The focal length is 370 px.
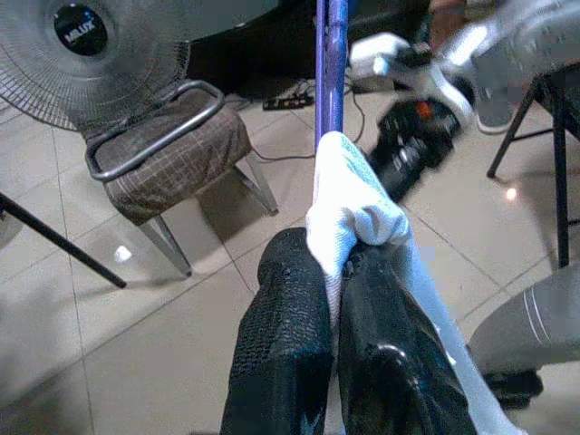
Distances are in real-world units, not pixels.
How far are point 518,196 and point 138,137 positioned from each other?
44.82 inches

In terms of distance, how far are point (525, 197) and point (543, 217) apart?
0.080m

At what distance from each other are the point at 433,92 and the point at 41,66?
87.2 centimetres

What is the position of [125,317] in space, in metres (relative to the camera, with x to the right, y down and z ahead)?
(-0.528, 0.309, 1.161)

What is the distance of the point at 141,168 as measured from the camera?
94.3 cm

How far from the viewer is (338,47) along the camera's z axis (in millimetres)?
122

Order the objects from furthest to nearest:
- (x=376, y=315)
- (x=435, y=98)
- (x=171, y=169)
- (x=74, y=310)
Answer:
(x=74, y=310)
(x=171, y=169)
(x=435, y=98)
(x=376, y=315)

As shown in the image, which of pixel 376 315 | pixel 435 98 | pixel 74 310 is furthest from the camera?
pixel 74 310

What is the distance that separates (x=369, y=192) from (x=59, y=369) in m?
1.327

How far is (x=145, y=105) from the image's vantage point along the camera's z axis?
3.210 ft

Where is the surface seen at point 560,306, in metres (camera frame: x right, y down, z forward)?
(0.284, 0.091, 0.384)

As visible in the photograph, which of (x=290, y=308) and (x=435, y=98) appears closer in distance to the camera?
(x=290, y=308)

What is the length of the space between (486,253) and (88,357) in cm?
120.5

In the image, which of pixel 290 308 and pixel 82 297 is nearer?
pixel 290 308

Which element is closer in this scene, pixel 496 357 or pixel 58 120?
pixel 496 357

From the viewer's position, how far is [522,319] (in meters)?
0.440

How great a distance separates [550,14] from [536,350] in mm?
355

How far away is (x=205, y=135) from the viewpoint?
3.237 ft

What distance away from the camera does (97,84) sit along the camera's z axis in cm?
86.8

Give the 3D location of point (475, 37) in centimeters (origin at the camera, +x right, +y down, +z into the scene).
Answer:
(15.1, -15.0, 29.6)

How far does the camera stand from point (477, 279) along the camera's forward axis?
3.194 ft

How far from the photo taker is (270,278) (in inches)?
2.83

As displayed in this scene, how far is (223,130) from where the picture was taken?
1.001 meters
